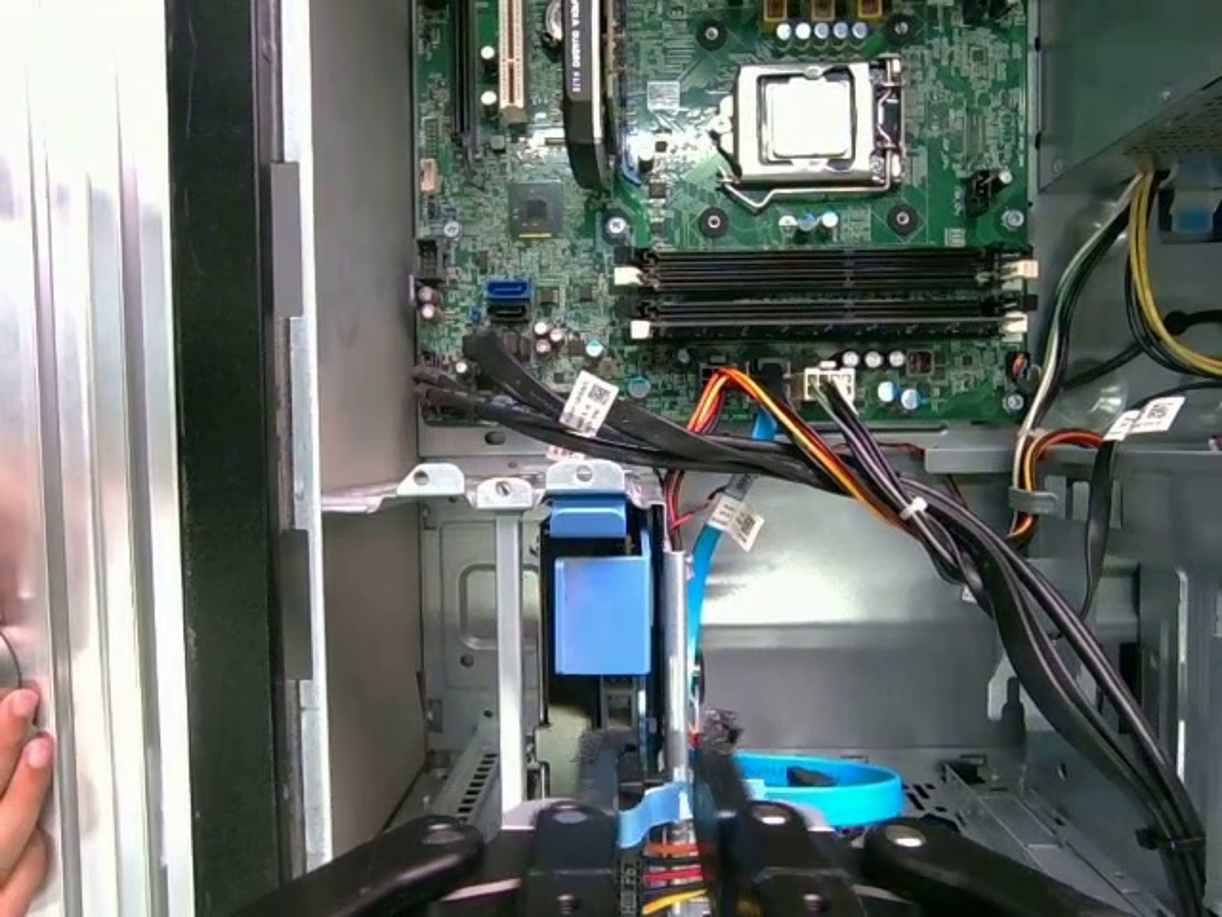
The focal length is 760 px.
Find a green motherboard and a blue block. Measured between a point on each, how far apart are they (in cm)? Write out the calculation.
Green motherboard: pixel (503, 211), depth ≈ 30.4 cm
Blue block: pixel (604, 593), depth ≈ 16.7 cm
Offset in the image plane ≈ 13.7 cm
Depth offset = 30.4 - 16.7 = 13.7 cm
Total distance = √(offset in the image plane² + depth offset²) = √(13.7² + 13.7²) = 19.4 cm
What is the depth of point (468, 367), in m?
0.297
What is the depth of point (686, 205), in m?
0.301
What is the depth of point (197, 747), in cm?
15.4
